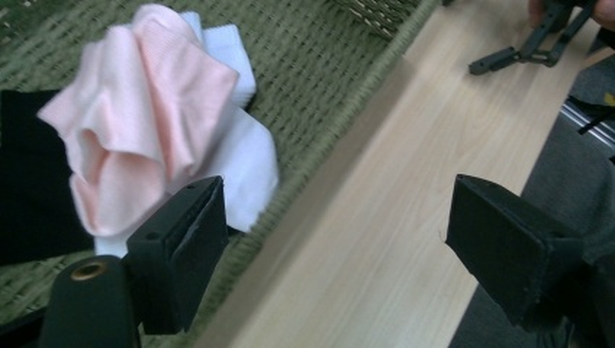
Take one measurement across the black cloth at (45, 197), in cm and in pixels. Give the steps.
Real span ≈ 11.9 cm
Endpoints: (45, 92), (45, 257)
Apparent span = 257 − 92 = 165 px
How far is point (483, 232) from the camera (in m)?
0.081
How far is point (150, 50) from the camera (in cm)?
20.3
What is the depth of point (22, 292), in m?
0.200
